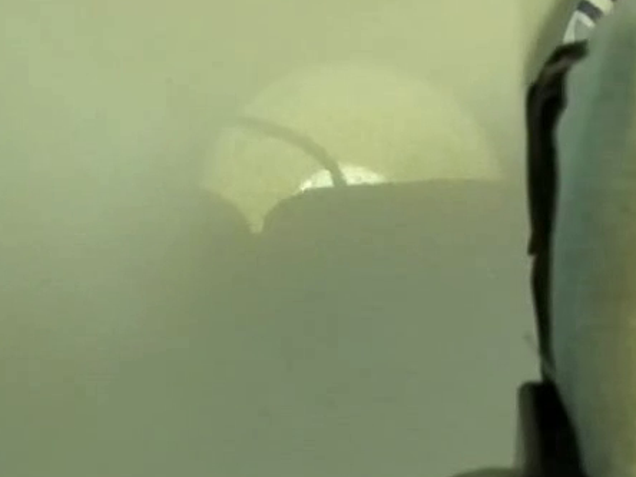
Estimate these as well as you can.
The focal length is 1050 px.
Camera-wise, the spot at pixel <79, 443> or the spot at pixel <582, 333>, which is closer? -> the spot at pixel <582, 333>
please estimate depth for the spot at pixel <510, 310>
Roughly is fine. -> about 420 mm
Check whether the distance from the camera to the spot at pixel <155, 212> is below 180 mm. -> no
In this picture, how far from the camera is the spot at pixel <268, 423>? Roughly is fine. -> about 408 mm
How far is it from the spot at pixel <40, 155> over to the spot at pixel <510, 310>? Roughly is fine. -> about 189 mm
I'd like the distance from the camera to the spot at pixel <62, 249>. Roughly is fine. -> about 400 mm
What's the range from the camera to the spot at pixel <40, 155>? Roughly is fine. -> about 400 mm
